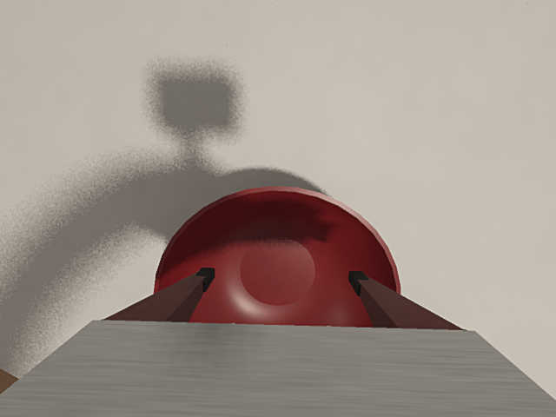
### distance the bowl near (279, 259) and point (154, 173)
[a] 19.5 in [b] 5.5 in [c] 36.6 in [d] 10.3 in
[b]

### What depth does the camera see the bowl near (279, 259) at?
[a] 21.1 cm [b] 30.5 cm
[a]

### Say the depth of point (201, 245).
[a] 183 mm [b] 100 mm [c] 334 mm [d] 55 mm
[a]

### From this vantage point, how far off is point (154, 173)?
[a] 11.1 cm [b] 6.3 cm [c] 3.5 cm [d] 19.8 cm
[d]

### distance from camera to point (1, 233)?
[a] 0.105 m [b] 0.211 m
[b]

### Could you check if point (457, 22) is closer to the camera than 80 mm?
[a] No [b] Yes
[a]

